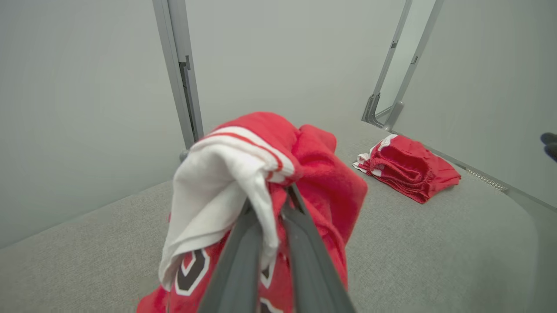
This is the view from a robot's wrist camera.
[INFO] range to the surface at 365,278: 25.3 centimetres
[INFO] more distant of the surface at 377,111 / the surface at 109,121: The surface at 377,111
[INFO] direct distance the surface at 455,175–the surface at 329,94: 62.0 centimetres
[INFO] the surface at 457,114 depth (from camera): 83.4 centimetres
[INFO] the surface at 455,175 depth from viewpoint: 41.1 centimetres
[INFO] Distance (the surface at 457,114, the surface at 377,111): 38.2 centimetres
